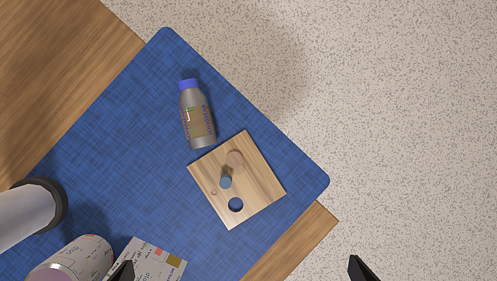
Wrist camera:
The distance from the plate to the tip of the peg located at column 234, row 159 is 0.3 inches.
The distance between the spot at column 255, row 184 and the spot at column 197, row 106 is 6.1 inches.
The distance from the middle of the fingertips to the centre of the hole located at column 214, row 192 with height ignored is 2.6 inches.
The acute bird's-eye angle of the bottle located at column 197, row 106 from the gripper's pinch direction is 77°.
